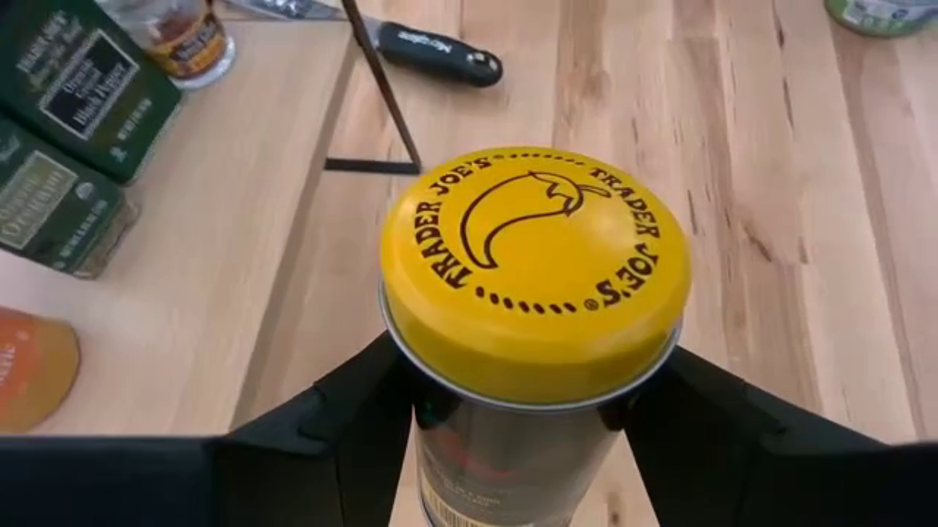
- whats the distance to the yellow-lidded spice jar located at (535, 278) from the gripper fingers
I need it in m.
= 0.049
